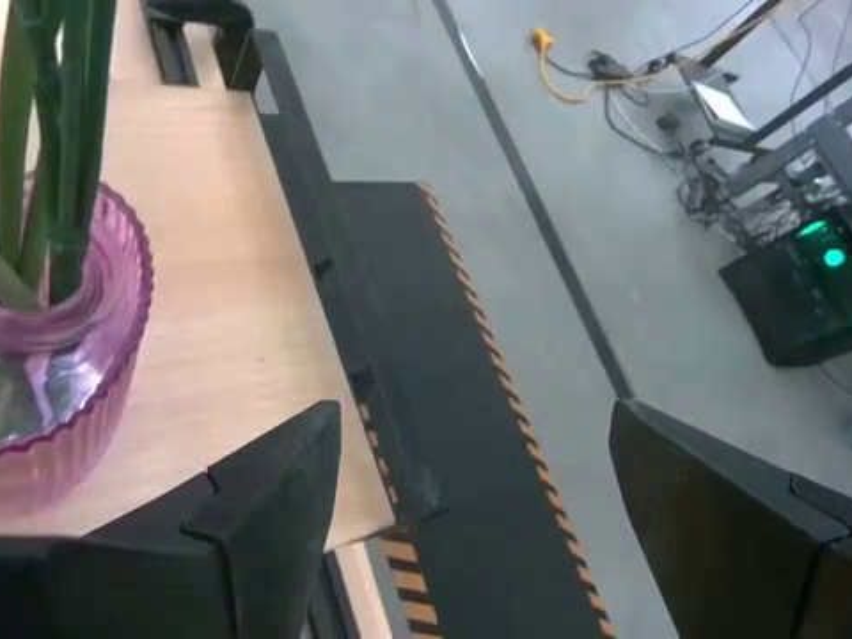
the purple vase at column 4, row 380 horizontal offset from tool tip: Left by 90 mm
